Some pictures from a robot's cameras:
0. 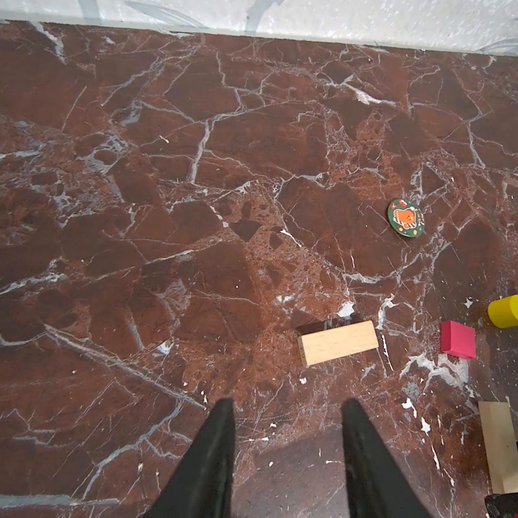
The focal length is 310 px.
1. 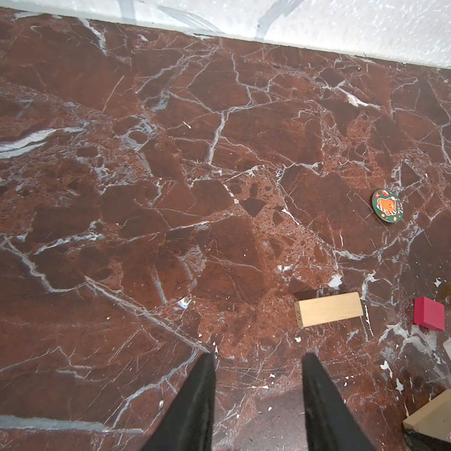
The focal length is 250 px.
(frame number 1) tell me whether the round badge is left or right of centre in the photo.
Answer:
right
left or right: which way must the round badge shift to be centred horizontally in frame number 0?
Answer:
left
